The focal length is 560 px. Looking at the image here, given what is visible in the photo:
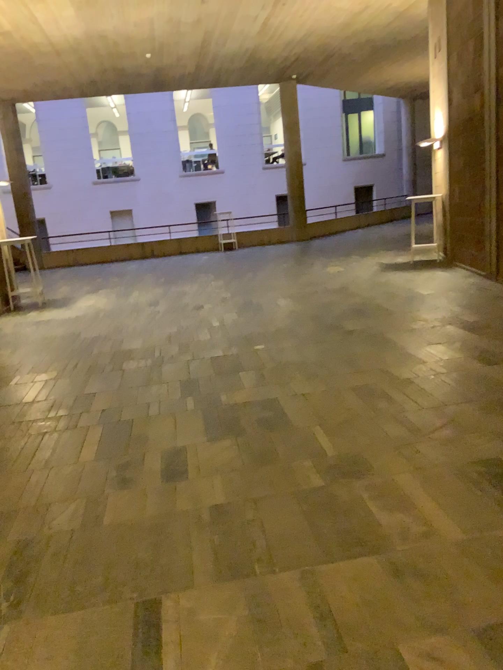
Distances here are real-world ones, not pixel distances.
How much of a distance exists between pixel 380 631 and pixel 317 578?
1.11 ft

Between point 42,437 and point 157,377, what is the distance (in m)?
1.26

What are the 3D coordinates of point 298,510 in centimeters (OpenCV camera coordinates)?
(23, 87, 265)

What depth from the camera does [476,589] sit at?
203cm

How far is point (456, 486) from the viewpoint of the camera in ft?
8.87

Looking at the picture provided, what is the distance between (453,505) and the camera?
8.38 feet

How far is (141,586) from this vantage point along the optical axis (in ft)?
7.27

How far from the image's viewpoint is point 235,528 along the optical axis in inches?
100

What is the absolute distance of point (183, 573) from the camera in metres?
2.28

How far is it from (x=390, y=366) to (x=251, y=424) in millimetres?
1404

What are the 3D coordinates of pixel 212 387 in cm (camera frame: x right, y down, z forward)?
(-31, 48, 450)

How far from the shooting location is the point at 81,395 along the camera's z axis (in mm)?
4633

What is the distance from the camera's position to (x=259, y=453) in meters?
3.31

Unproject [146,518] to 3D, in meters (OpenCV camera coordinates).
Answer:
(-0.50, 0.93, 2.70)

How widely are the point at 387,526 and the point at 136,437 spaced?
72.8 inches

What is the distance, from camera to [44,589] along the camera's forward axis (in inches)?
89.3

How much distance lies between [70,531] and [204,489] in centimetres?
68

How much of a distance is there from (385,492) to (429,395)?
1.34 m
